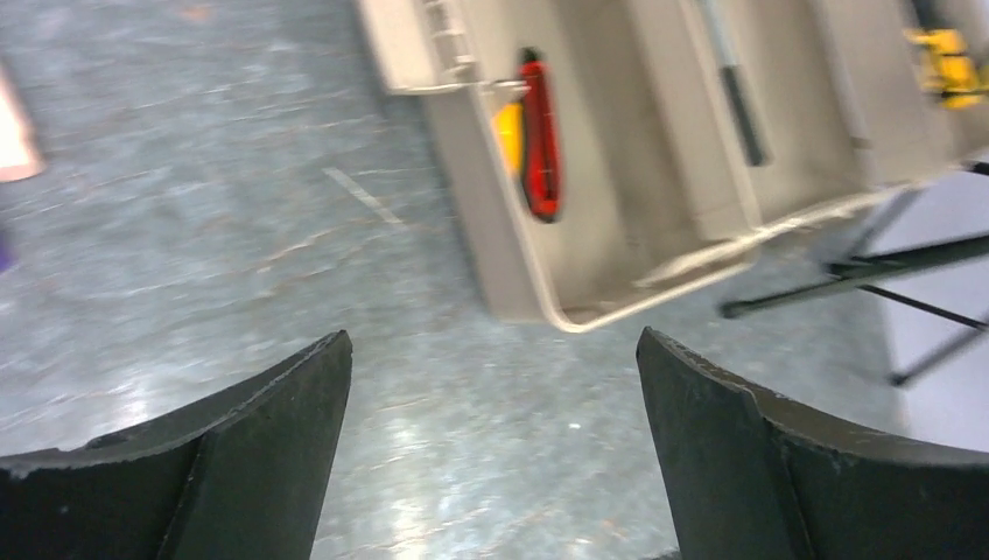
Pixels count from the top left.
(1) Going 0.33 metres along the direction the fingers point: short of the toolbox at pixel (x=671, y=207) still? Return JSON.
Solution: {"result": false}
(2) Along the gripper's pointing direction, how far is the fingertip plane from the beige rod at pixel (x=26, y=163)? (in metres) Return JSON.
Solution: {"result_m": 0.140}
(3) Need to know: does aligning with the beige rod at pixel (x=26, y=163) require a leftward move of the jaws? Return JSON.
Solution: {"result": true}
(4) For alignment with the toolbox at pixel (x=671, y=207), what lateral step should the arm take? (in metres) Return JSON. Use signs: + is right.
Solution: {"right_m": 0.156}
